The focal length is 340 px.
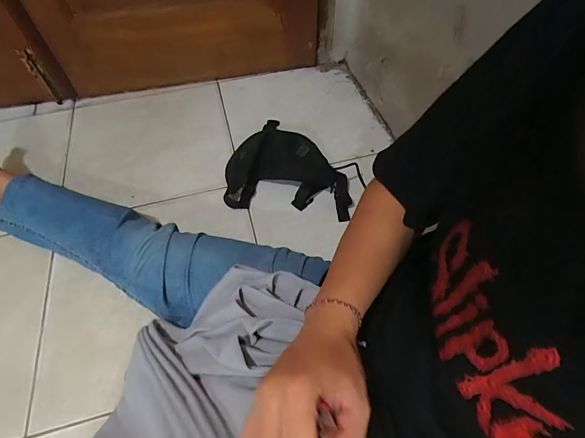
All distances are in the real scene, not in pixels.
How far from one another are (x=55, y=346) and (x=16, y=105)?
82.4cm

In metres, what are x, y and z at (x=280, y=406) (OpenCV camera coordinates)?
(-0.008, 0.131, 0.241)

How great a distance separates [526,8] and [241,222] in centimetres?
58.2

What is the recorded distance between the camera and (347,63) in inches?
41.18

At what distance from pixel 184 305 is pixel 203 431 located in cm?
19.9

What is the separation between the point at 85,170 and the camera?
2.725ft

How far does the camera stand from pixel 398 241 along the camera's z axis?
0.391 meters

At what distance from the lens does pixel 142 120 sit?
38.94 inches

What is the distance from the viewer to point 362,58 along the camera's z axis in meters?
0.893

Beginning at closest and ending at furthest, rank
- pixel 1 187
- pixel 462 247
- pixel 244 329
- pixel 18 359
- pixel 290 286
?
pixel 462 247 < pixel 244 329 < pixel 290 286 < pixel 18 359 < pixel 1 187

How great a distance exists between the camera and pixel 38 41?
889 millimetres

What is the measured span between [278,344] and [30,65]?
1.036 meters

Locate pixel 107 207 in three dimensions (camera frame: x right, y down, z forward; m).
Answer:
(-0.368, -0.022, 0.683)

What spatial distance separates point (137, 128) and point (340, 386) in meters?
0.968

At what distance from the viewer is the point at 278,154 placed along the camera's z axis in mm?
719

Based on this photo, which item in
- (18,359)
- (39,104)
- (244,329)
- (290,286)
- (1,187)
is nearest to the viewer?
(244,329)

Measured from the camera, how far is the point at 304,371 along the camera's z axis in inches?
9.68

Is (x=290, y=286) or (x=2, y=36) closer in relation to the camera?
(x=290, y=286)

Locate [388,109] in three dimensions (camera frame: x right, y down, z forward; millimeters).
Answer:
(240, -273, 859)

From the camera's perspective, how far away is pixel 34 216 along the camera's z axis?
656mm

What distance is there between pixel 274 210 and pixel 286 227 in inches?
1.95

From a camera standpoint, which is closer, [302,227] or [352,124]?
[302,227]
